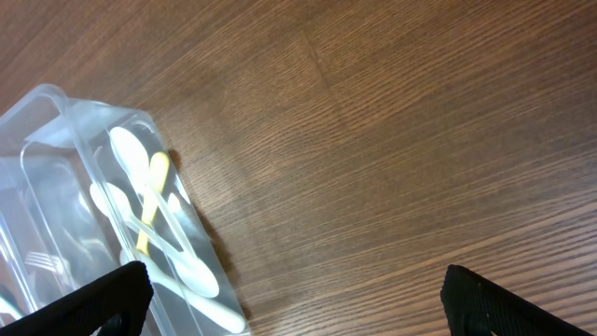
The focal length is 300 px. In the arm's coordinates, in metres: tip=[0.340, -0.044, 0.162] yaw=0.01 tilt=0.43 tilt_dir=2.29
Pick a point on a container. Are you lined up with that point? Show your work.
Container: pixel (57, 153)
Spot straight below the gripper: (355, 188)
Error right in the image ≈ -0.350 m
Error up in the image ≈ 0.022 m
Image right, in the arm's axes = (cos(yaw), sin(yaw)) = (cos(0.01), sin(0.01)) = (1.000, 0.010)
Image up, in the arm's axes = (-sin(yaw), cos(yaw)) = (-0.010, 1.000)
Move = error right * image right + error up * image up = -0.350 * (1.000, 0.010) + 0.022 * (-0.010, 1.000) = (-0.350, 0.018) m
Goal = tip + move = (0.340, -0.044) + (-0.350, 0.018) = (-0.010, -0.026) m
Distance to move = sqrt((-0.350)^2 + 0.018^2) = 0.350 m
Lined up (within 0.02 m)? 0.350 >= 0.02, so no
